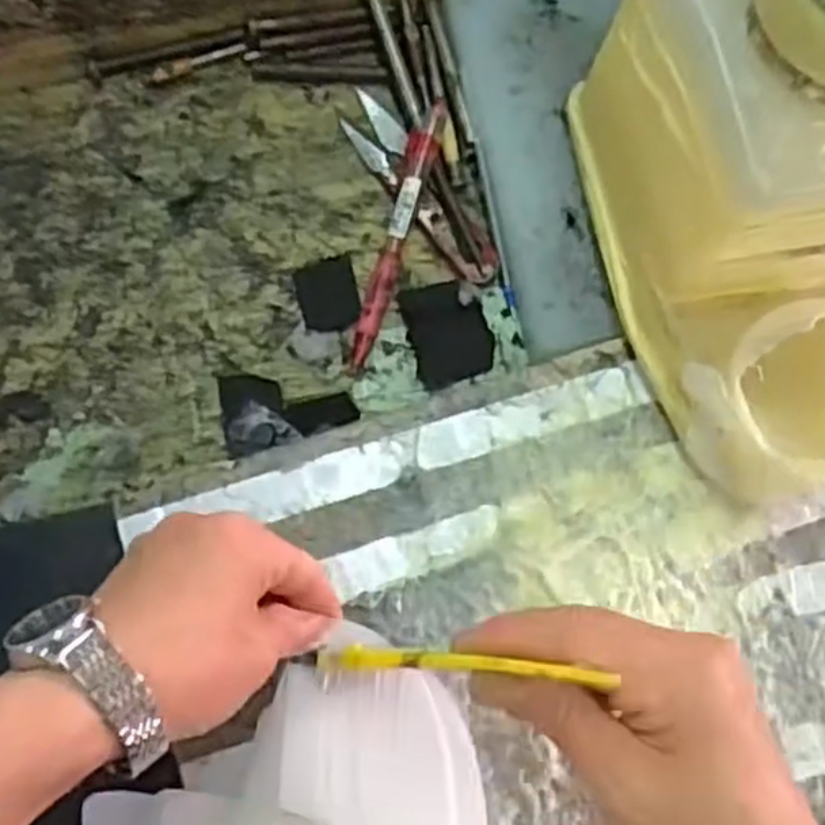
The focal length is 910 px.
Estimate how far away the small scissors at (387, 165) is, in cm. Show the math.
Opposite edges: (354, 89), (498, 262)
Physical size parallel to the image plane ≈ 11.2 cm
Size in pixels = √((498 − 354)² + (262 − 89)²) = 225 px
Depth = focal length × physical size / size in pixels = 910 × 11.2 / 225 = 45.3 cm
